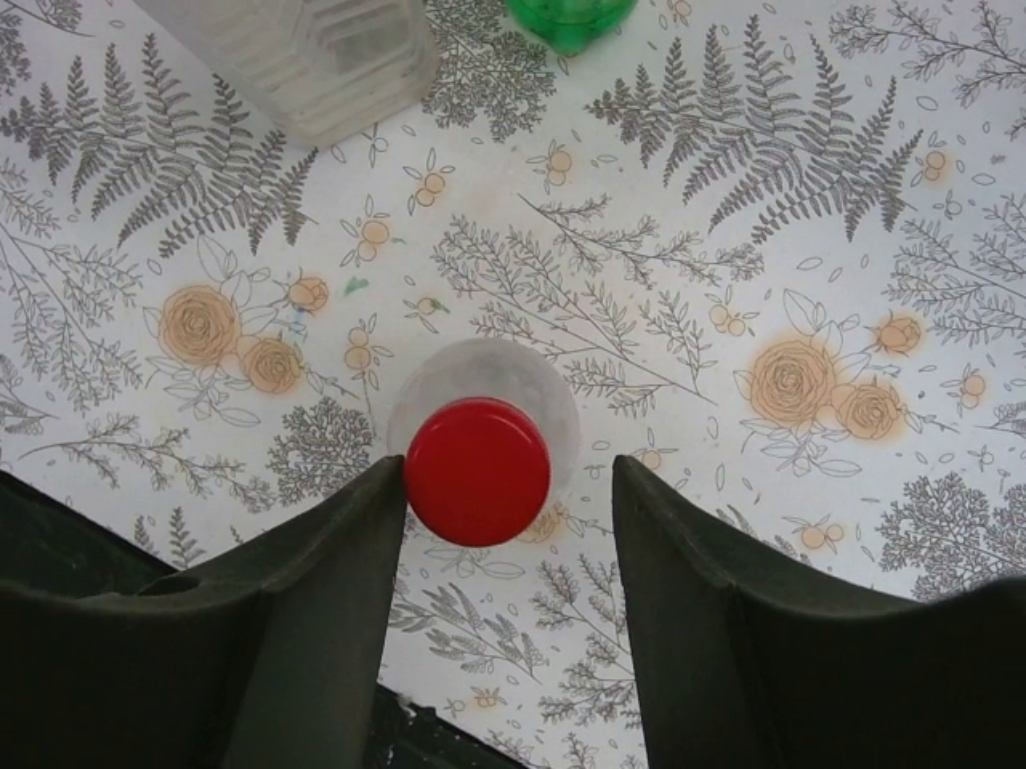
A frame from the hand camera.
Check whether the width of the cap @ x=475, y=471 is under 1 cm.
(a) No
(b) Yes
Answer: (a)
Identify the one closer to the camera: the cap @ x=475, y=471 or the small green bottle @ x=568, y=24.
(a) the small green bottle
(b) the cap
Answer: (b)
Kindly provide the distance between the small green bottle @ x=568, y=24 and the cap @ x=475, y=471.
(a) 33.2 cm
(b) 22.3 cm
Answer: (b)
